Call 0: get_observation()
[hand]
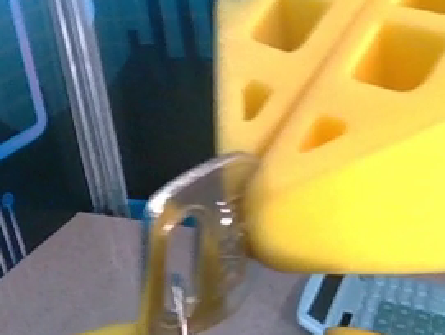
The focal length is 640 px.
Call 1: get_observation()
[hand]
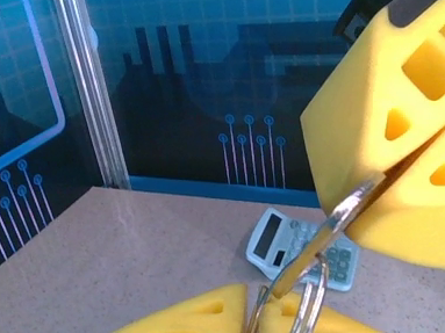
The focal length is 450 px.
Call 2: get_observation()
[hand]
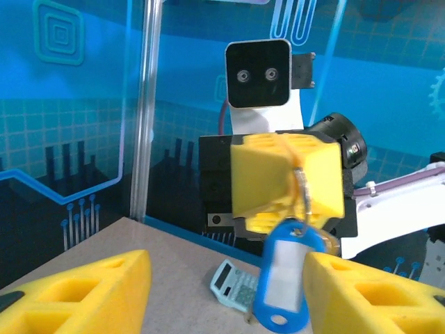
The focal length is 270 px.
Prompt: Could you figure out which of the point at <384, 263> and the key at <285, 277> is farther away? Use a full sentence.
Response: Between the point at <384, 263> and the key at <285, 277>, the greater distance from the camera belongs to the point at <384, 263>.

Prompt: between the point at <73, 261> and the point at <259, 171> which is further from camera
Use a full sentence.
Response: Of the point at <73, 261> and the point at <259, 171>, the more remote from the camera is the point at <73, 261>.

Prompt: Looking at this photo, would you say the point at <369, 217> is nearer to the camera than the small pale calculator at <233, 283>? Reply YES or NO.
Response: YES.

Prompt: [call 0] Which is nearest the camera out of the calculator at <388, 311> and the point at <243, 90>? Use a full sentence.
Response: Between the point at <243, 90> and the calculator at <388, 311>, the nearer to the camera turns out to be the point at <243, 90>.

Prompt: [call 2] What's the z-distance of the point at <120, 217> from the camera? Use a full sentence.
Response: The point at <120, 217> has a depth from the camera of 907 mm.

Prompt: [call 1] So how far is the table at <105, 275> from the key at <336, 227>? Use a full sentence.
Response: As the crow flies, the table at <105, 275> to the key at <336, 227> is 645 mm.

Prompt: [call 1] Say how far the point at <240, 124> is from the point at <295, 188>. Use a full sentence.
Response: distance from the point at <240, 124> to the point at <295, 188> is roughly 155 mm

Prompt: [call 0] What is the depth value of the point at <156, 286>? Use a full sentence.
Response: Seen from the camera, the point at <156, 286> lies at a depth of 81 mm.

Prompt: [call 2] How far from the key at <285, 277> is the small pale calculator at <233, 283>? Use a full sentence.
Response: distance from the small pale calculator at <233, 283> to the key at <285, 277> is roughly 626 mm

